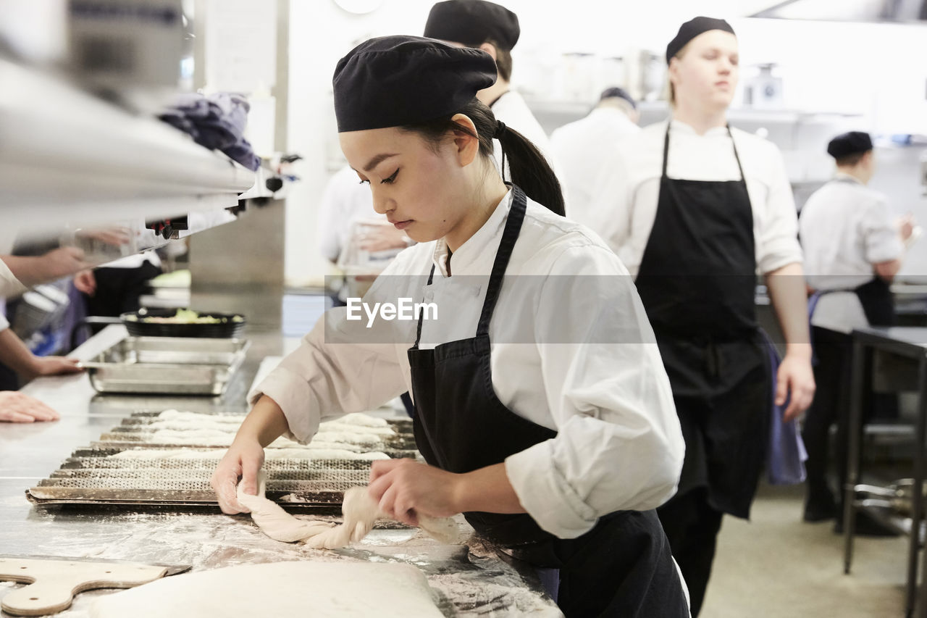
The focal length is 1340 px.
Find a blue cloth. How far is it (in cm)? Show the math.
Pixel: (783, 436)
Edge pixels: (765, 334), (789, 485)
Span in pixels = sqrt((789 - 765)^2 + (485 - 334)^2) = 153 px
True span: about 34.3 cm
Distance from the camera = focal length * true span / span in pixels = 1340 * 34.3 / 153 = 300.4 cm
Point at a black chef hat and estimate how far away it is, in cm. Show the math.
Pixel: (406, 81)
Edge pixels: (336, 93), (495, 66)
Span in pixels = sqrt((495 - 336)^2 + (93 - 66)^2) = 161 px
True span: about 20.6 cm
Distance from the camera = focal length * true span / span in pixels = 1340 * 20.6 / 161 = 171.5 cm
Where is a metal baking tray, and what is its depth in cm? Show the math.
Pixel: (166, 364)
Edge pixels: (81, 364), (242, 361)
Span in pixels = sqrt((242 - 81)^2 + (364 - 361)^2) = 161 px
True span: about 35.1 cm
Distance from the camera = focal length * true span / span in pixels = 1340 * 35.1 / 161 = 292.1 cm
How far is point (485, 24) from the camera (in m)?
2.610
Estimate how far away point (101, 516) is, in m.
1.923
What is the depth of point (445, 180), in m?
1.736
